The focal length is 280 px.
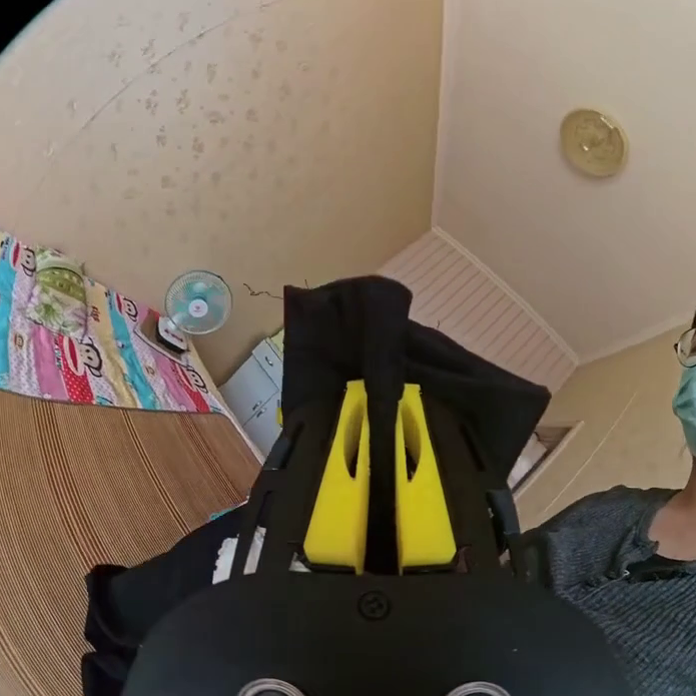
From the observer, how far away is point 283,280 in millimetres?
2734

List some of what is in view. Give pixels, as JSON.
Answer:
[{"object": "woven bamboo mat", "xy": [23, 495]}, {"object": "small fan", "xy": [198, 300]}, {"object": "black pants", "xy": [359, 325]}]

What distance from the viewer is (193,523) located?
2.813ft

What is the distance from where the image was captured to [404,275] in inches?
147.30

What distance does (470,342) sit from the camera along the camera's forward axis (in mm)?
3396

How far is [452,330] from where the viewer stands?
11.315 feet
